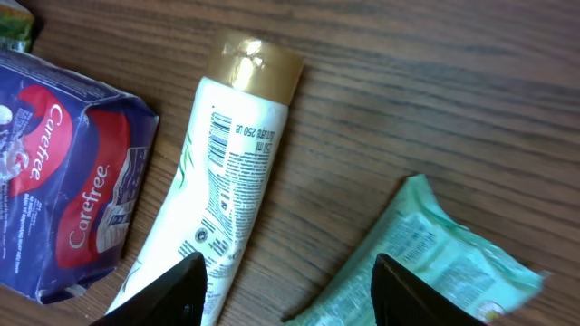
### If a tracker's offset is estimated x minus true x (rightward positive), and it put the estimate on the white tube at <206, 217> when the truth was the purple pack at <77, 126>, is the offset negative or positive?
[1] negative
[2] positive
[2] positive

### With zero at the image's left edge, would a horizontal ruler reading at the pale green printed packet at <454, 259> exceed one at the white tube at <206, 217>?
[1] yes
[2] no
[1] yes

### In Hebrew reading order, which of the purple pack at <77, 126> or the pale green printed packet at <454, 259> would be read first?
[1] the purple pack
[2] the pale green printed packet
[2] the pale green printed packet

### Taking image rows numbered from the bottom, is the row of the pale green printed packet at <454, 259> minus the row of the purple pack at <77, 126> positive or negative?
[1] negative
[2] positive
[1] negative

